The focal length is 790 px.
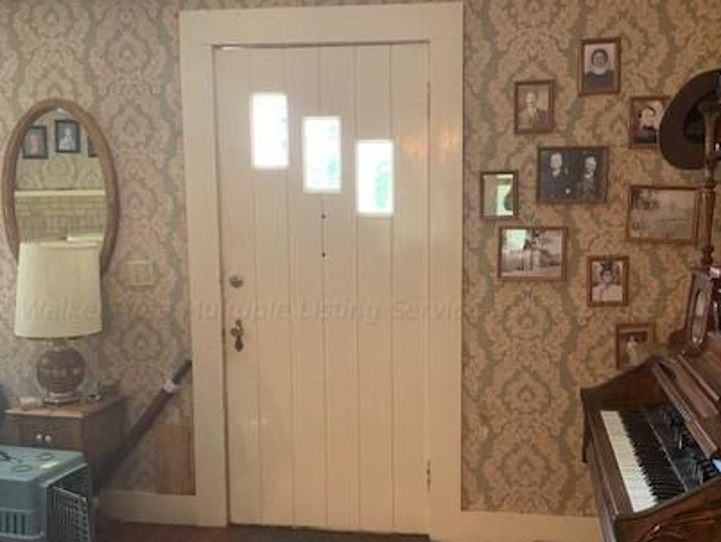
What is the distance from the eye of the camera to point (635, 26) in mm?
2984

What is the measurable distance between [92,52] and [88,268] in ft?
2.99

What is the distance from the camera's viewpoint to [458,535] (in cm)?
323

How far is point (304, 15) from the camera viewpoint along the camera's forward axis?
3.19m

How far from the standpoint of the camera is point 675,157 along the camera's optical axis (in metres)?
2.77

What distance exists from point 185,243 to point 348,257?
2.31 feet

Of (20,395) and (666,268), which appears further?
(20,395)

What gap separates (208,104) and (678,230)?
1930 mm

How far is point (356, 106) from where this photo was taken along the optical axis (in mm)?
3206

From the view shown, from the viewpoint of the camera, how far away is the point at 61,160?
3.49 metres

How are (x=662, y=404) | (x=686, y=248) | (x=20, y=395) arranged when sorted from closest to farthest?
1. (x=662, y=404)
2. (x=686, y=248)
3. (x=20, y=395)

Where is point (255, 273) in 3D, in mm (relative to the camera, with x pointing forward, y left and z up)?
(3340, 437, -13)

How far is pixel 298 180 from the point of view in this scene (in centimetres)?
328

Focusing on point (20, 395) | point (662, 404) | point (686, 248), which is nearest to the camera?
point (662, 404)

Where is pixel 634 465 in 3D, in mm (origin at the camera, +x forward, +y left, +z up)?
(2052, -724, -515)

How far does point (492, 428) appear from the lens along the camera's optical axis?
319 cm

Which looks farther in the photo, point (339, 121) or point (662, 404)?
point (339, 121)

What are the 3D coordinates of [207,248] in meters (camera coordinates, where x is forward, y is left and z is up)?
(3.34, 0.64, 0.09)

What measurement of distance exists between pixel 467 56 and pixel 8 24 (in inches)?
76.8

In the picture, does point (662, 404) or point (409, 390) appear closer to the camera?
point (662, 404)

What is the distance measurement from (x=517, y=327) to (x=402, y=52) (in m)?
1.17

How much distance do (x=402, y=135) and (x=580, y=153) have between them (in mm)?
694

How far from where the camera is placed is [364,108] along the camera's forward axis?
10.5ft
